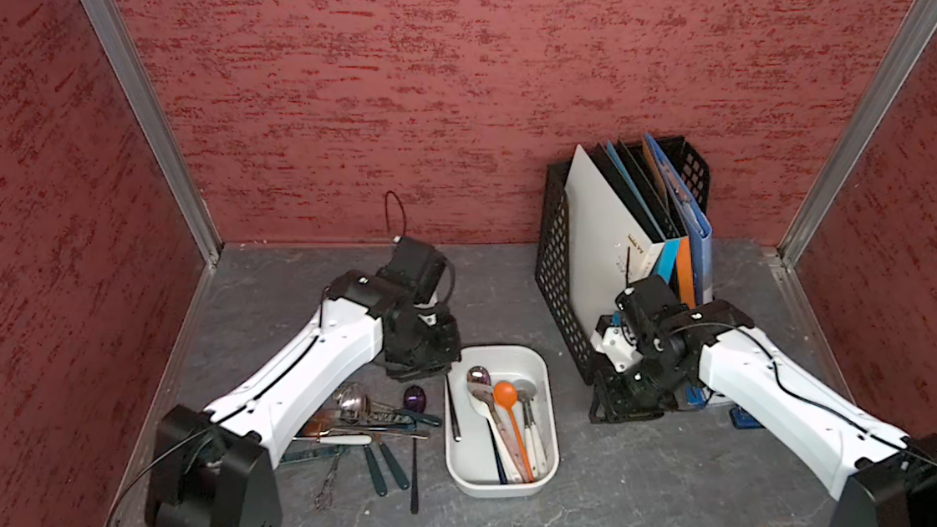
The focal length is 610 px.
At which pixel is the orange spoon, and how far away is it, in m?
(505, 393), 0.996 m
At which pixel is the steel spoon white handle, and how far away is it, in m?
(525, 388), 1.010 m
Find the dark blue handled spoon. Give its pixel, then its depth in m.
(478, 377), 1.014 m
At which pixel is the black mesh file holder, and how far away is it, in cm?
(693, 158), 101.7 cm
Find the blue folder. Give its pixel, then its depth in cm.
(701, 232), 84.6 cm
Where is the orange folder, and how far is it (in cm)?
(685, 259), 87.4 cm
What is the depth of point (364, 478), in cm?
92.2
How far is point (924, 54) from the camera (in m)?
0.909
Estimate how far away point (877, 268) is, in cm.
101.2
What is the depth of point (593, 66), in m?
0.959
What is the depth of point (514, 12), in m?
0.889
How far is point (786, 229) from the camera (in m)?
1.229
